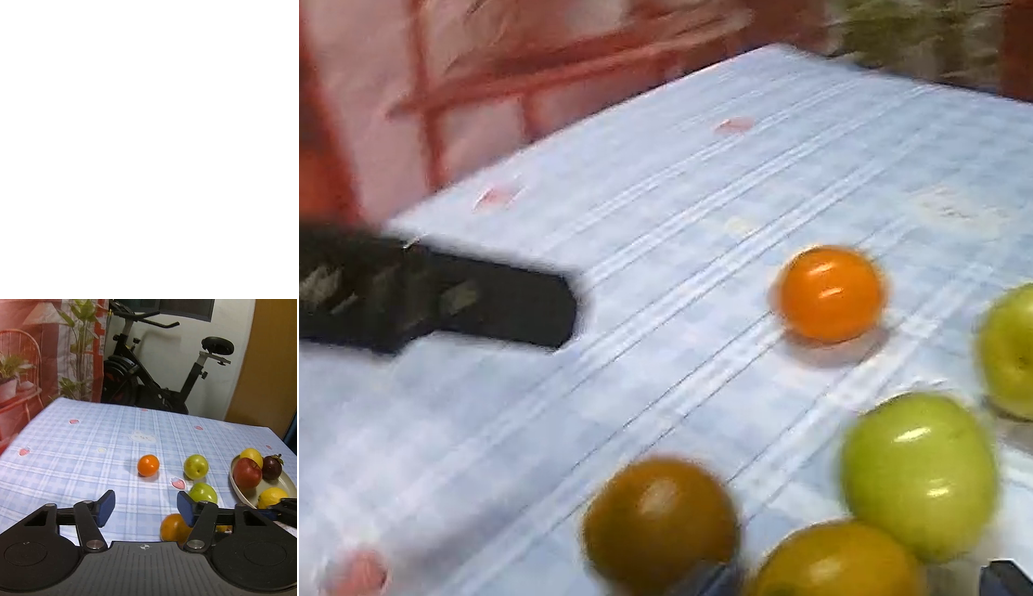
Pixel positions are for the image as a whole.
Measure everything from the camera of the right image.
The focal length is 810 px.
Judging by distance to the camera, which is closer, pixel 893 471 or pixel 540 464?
pixel 893 471

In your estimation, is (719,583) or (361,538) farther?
(361,538)

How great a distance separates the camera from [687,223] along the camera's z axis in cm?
41.6

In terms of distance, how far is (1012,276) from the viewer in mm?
324

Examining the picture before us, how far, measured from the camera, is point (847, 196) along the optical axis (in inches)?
16.18

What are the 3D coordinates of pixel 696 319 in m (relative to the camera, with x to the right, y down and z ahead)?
(0.013, 0.009, 0.339)

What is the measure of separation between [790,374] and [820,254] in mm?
47

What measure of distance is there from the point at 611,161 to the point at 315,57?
1.810 ft

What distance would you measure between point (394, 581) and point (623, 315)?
15.4cm

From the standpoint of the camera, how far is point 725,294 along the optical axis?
0.350 m

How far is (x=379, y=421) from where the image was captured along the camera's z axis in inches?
12.74

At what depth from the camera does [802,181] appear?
0.436m

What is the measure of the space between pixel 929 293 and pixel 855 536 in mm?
174

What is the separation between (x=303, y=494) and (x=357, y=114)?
71.5 centimetres

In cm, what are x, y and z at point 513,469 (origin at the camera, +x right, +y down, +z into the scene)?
(-5.6, 5.9, 28.2)

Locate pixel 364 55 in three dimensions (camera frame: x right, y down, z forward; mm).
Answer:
(-362, -283, 877)

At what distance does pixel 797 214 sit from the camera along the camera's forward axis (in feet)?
1.324

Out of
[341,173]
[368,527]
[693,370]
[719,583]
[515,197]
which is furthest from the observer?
[341,173]

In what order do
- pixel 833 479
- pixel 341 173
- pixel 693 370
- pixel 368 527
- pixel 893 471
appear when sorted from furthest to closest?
pixel 341 173
pixel 693 370
pixel 368 527
pixel 833 479
pixel 893 471

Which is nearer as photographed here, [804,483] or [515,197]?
[804,483]

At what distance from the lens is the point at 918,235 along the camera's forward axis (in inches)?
14.44

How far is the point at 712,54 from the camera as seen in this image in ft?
3.334

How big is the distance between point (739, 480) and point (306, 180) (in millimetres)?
834
